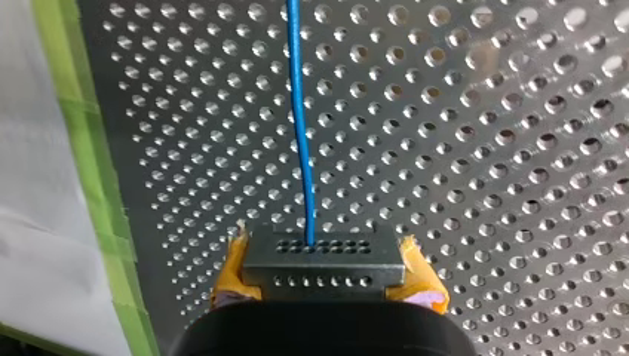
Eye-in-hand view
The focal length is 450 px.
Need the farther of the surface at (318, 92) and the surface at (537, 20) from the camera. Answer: the surface at (318, 92)
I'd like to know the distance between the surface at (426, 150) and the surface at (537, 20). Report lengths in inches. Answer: about 3.3 inches
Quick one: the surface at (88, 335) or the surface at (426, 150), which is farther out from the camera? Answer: the surface at (88, 335)
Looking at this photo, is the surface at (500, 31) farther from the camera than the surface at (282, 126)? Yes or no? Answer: no
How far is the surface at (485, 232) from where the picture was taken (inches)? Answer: about 10.6 inches
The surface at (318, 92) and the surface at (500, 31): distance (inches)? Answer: about 4.0 inches
